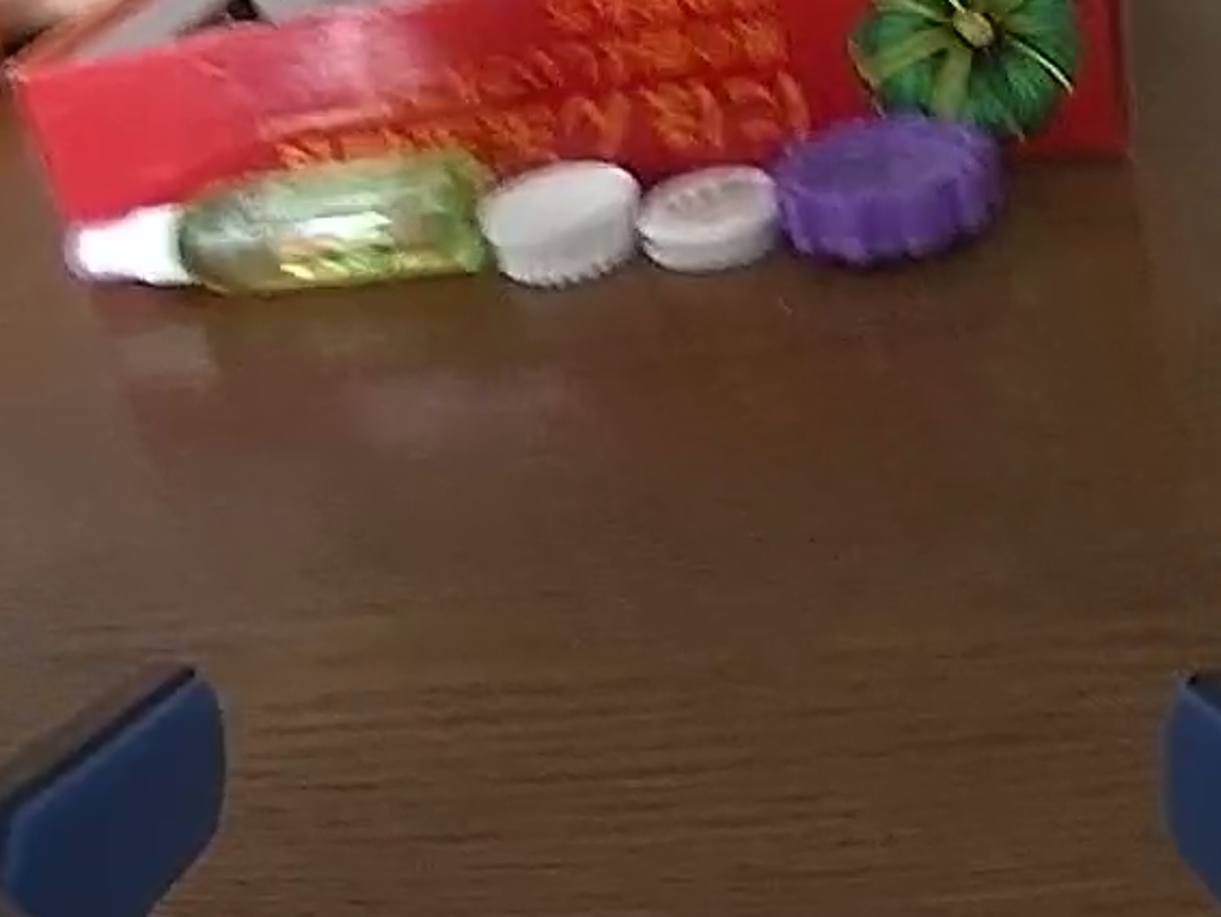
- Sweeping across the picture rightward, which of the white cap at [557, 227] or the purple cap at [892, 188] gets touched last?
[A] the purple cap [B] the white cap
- A
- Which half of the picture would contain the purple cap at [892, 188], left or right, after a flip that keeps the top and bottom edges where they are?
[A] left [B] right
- A
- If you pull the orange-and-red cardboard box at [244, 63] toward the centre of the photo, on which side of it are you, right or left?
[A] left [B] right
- B
